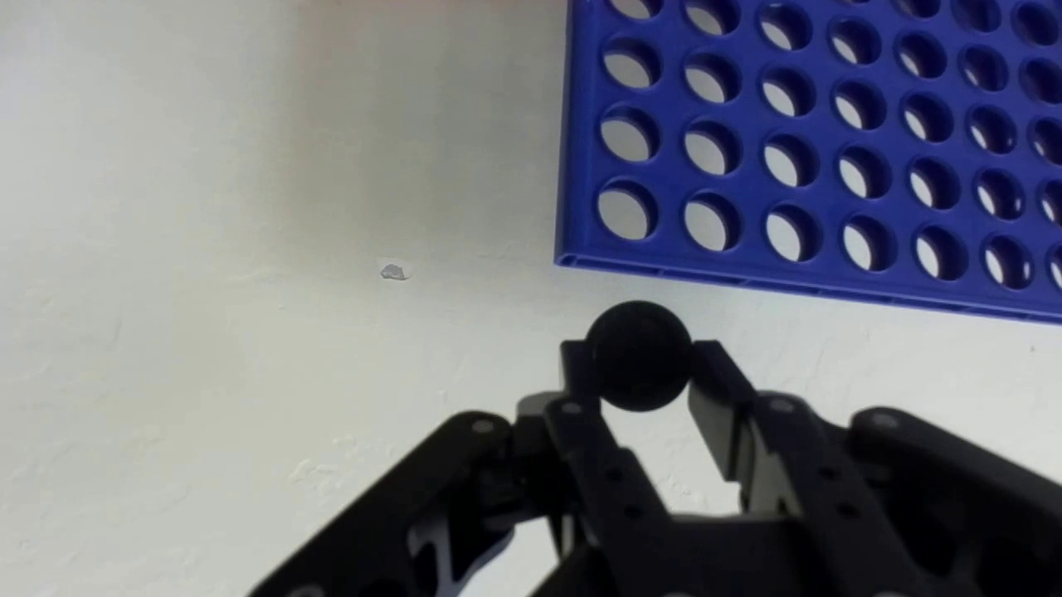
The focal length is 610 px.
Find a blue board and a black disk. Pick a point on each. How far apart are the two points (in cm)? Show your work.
Blue board: at (747, 149), depth ≈ 23.4 cm
Black disk: at (638, 352), depth ≈ 16.7 cm
Offset across the image ≈ 9.0 cm
Depth offset = 23.4 - 16.7 = 6.7 cm
Total distance = √(offset across the image² + depth offset²) = √(9.0² + 6.7²) = 11.2 cm
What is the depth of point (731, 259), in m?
0.222
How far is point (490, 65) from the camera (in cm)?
35.6
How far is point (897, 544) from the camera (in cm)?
7.9
